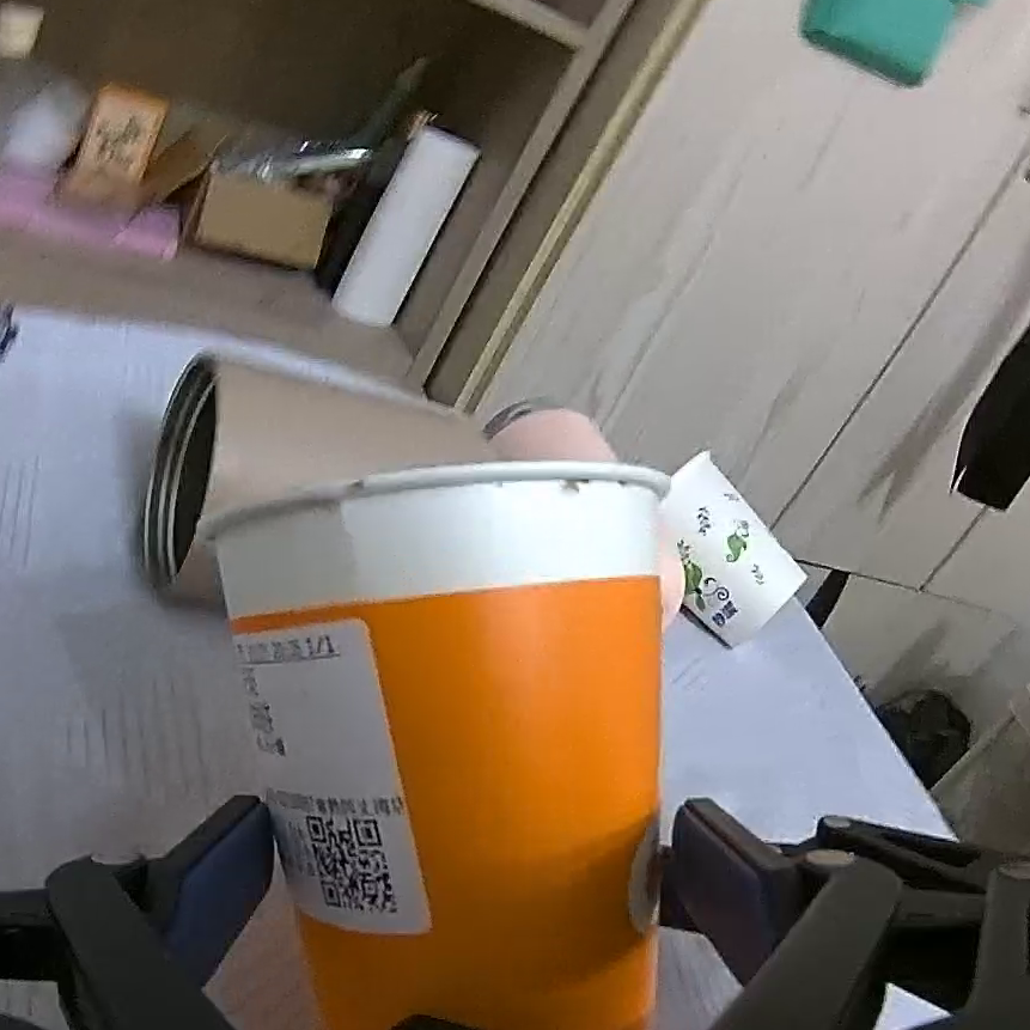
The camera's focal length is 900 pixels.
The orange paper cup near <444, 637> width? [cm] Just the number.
6.0

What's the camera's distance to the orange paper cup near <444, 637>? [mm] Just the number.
116

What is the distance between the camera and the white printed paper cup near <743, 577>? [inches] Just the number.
15.8

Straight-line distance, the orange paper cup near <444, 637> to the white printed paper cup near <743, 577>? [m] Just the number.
0.314

